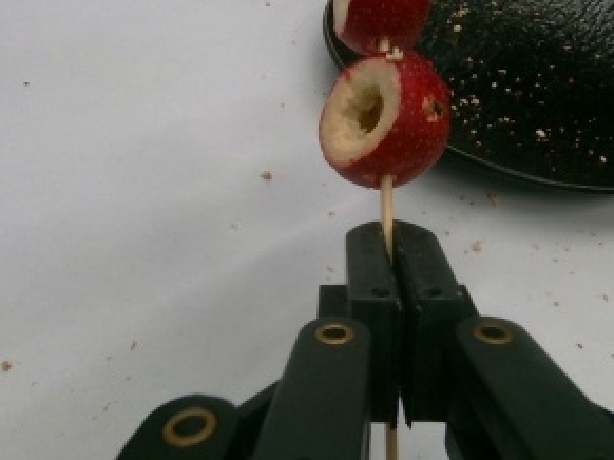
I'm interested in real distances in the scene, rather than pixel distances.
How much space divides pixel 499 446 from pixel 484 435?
1.0 centimetres

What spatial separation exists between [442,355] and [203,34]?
0.233 meters

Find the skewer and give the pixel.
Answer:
(385, 207)

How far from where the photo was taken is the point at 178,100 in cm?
21.8

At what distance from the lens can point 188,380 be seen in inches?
5.45

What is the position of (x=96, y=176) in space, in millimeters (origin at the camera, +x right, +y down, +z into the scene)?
(-82, -21, 186)

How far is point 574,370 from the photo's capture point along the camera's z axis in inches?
5.78

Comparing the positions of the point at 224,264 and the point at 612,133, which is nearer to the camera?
the point at 224,264

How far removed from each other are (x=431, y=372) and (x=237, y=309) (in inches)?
3.50

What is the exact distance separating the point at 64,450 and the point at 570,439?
12.6cm

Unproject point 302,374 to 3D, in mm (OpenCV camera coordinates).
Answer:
(0, 20, 63)

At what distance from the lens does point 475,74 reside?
0.772ft

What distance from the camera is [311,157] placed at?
0.201 metres

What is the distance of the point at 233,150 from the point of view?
7.88 inches

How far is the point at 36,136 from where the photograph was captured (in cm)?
19.7

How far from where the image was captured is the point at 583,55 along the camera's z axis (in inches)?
10.12

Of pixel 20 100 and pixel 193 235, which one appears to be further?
pixel 20 100

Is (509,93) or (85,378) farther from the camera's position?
(509,93)
